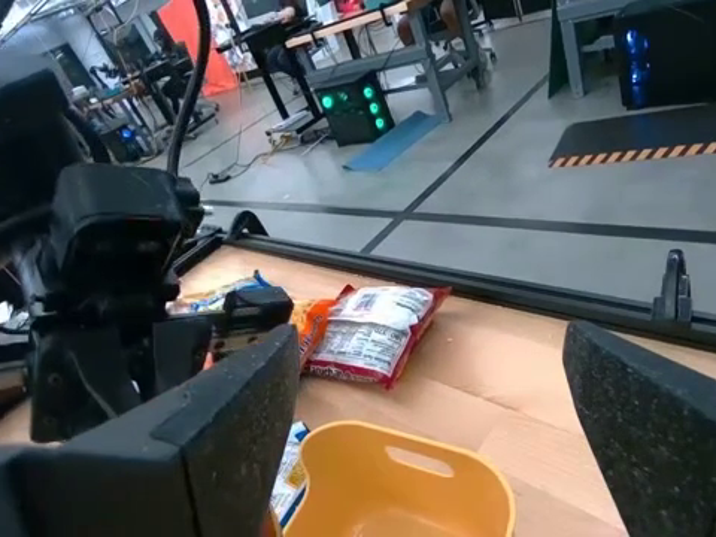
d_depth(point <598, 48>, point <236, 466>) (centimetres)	263.2
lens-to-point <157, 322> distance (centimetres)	22.6
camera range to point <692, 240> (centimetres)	158.9
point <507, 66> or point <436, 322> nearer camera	point <436, 322>
